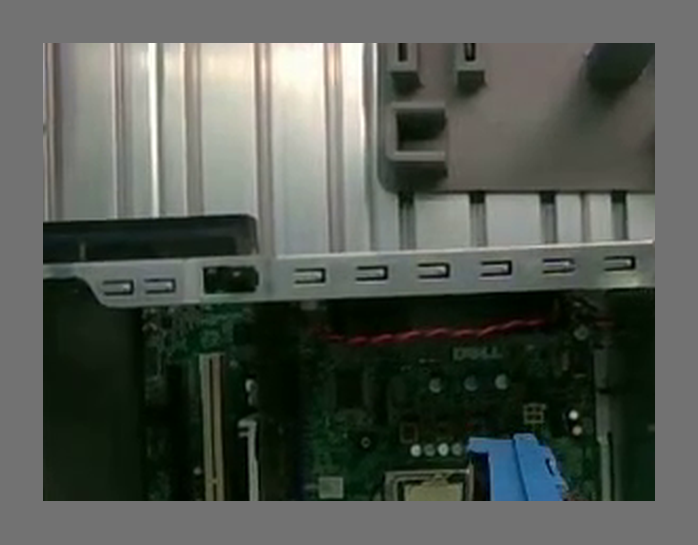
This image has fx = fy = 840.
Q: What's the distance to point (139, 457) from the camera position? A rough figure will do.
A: 459 mm
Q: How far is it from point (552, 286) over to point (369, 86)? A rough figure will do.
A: 223 mm
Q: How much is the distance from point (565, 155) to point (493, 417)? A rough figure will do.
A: 148 mm
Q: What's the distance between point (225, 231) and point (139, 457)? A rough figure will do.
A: 179 mm
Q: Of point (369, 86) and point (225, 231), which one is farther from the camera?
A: Point (369, 86)
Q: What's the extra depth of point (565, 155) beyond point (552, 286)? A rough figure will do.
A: 162 mm
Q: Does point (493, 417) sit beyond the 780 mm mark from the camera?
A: No
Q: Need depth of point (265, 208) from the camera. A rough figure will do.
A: 478 mm
